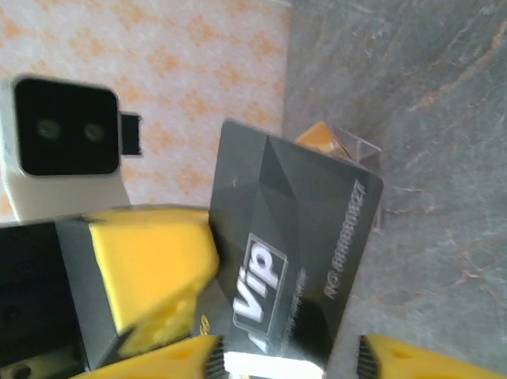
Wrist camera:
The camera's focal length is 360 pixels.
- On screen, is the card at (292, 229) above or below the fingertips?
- Above
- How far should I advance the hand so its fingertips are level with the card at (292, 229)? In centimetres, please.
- About 1.0 cm
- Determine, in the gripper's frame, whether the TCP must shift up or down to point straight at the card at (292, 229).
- Up
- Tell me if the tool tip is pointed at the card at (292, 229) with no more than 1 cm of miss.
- No
